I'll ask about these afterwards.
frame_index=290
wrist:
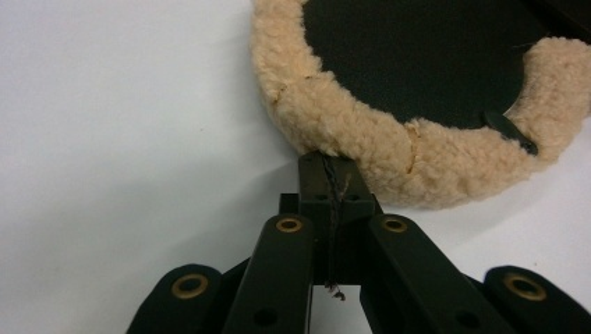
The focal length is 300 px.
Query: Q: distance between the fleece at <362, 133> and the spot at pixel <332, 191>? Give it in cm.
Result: Best guess: 2.5cm.
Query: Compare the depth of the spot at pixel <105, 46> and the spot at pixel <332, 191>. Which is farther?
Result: The more distant is the spot at pixel <105, 46>.
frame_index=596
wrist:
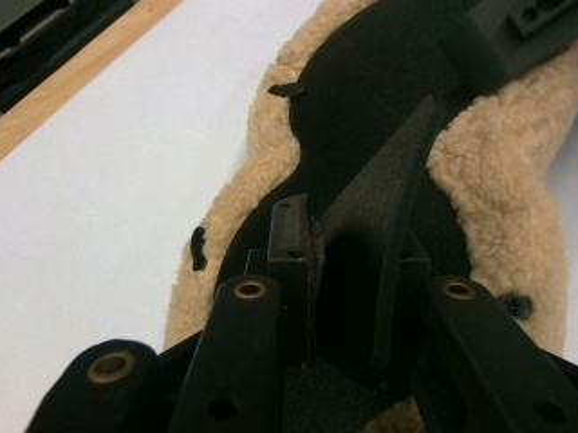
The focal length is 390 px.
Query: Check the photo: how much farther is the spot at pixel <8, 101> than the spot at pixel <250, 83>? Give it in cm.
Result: Depth difference is 130.9cm.
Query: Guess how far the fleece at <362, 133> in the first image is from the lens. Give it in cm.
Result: That's 9.6cm.
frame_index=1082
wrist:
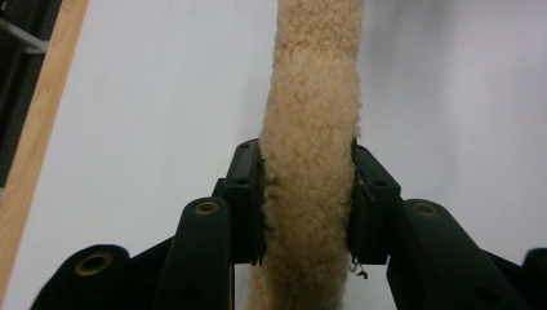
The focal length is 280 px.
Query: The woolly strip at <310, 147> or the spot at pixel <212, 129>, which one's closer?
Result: That's the woolly strip at <310, 147>.
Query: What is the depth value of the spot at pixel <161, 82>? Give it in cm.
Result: The depth is 27.6cm.
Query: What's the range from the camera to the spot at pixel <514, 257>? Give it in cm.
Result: I'd estimate 15.6cm.
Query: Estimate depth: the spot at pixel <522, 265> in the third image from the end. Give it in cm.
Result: The depth is 10.9cm.
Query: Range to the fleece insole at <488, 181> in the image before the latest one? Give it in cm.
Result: It's 10.1cm away.
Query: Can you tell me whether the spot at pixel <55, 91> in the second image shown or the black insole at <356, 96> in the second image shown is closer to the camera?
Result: The black insole at <356, 96> in the second image shown, by the look of it.
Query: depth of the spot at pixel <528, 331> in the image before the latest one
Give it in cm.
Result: That's 8.8cm.
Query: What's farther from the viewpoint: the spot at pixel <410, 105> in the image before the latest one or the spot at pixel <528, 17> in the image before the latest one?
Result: the spot at pixel <410, 105> in the image before the latest one
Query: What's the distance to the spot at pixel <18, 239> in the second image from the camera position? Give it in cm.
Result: That's 23.6cm.
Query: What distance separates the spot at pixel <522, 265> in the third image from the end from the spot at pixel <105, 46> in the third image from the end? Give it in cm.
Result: Around 19.2cm.
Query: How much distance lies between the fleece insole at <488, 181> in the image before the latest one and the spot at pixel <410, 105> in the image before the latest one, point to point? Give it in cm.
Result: Just about 4.8cm.
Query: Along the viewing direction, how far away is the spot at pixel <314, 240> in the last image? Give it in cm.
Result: Its depth is about 8.0cm.
